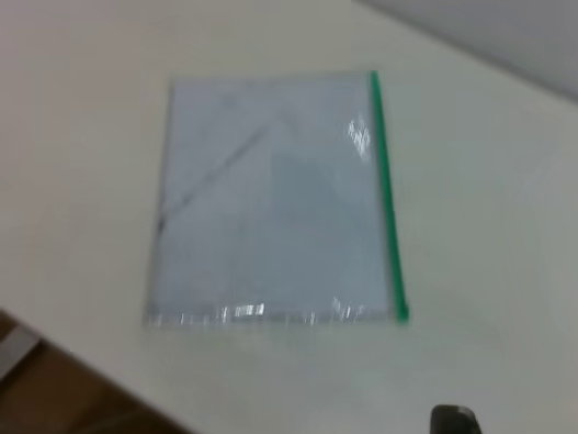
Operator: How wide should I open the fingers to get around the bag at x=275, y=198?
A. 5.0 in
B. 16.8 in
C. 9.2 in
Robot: C
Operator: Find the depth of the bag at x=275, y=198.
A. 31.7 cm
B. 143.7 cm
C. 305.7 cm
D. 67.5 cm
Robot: D
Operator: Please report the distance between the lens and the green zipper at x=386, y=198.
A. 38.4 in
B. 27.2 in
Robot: B
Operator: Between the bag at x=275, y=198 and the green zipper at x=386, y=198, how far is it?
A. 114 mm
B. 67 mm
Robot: A
